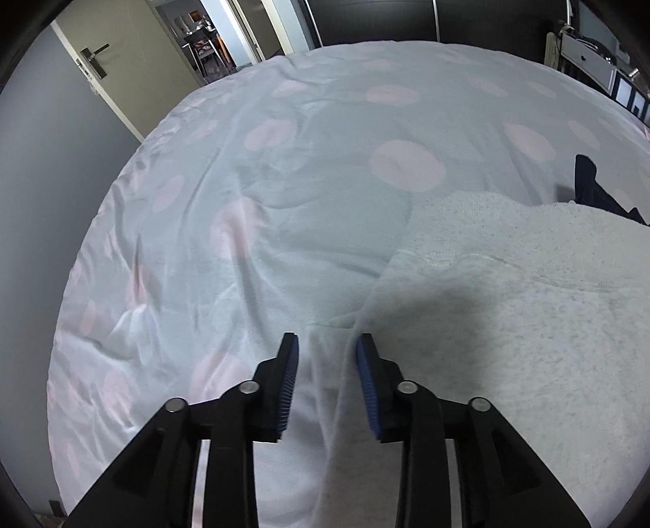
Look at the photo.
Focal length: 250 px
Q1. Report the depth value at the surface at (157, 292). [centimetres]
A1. approximately 24.2 centimeters

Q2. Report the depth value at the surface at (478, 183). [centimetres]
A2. approximately 20.4 centimeters

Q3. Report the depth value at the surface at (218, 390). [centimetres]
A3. approximately 17.9 centimeters

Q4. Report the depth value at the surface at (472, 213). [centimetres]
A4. approximately 17.2 centimeters

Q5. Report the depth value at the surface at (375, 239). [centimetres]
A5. approximately 20.2 centimeters

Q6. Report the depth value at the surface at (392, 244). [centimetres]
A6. approximately 19.7 centimeters

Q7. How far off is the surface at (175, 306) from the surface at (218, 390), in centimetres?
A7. approximately 10.3 centimeters

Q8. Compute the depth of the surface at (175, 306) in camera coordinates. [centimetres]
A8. approximately 22.6 centimeters

